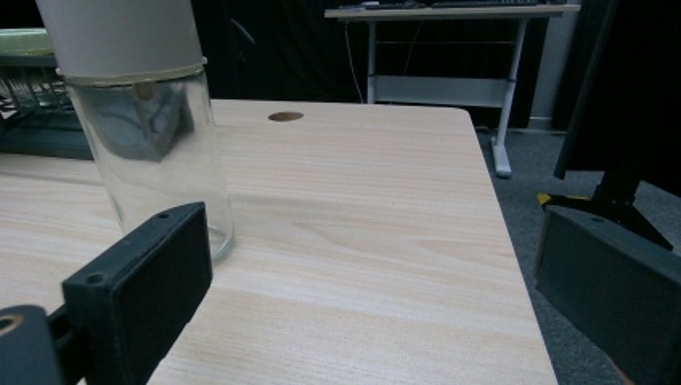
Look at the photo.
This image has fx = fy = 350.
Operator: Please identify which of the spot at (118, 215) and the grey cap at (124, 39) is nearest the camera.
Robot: Looks like the grey cap at (124, 39).
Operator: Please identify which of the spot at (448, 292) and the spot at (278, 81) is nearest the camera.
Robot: Looks like the spot at (448, 292).
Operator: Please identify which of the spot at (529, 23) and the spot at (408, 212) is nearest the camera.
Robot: Looks like the spot at (408, 212).
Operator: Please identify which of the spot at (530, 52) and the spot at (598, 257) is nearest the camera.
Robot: Looks like the spot at (598, 257).
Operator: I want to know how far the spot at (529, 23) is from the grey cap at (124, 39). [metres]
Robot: ~2.355 m
